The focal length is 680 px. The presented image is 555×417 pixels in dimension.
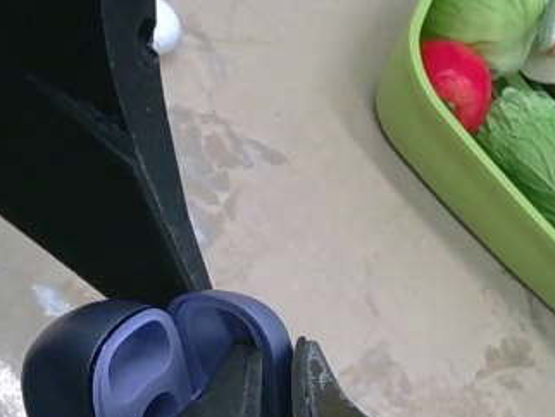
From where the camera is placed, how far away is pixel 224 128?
482mm

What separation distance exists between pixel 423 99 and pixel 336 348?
186 millimetres

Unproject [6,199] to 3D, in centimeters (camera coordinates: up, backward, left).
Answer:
(0.2, -15.9, 6.3)

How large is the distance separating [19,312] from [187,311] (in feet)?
0.856

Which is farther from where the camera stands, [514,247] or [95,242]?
[514,247]

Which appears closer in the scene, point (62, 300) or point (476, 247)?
point (62, 300)

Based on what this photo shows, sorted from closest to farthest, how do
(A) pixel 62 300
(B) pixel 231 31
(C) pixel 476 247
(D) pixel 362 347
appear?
(A) pixel 62 300, (D) pixel 362 347, (B) pixel 231 31, (C) pixel 476 247

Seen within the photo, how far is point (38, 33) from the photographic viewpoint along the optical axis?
0.403ft

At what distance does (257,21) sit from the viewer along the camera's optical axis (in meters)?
0.533

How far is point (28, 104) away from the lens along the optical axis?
134 millimetres

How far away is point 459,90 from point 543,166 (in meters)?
0.087

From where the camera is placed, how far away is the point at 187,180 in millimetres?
453

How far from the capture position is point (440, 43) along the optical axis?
51.9cm

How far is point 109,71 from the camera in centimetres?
12.1

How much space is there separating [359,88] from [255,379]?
0.472 m

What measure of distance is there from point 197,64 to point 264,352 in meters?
0.385

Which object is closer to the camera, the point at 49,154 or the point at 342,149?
the point at 49,154

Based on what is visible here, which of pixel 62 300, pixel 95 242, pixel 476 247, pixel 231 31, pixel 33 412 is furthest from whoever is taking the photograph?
pixel 476 247

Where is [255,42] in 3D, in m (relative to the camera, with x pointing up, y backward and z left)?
(0.124, -0.525, 0.016)

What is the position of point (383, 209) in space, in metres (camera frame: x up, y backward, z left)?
(-0.001, -0.531, -0.082)

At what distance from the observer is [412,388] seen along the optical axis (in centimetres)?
48.4

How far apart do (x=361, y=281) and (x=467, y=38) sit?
8.11 inches

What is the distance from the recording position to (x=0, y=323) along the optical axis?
36.3cm
